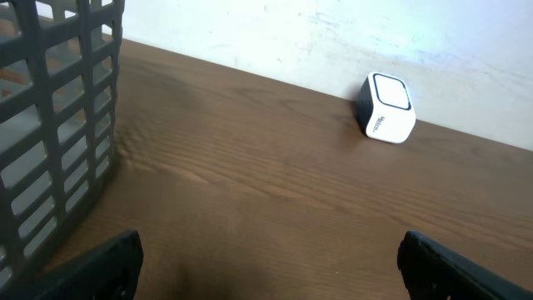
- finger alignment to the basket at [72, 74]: 11 centimeters to the left and 5 centimeters up
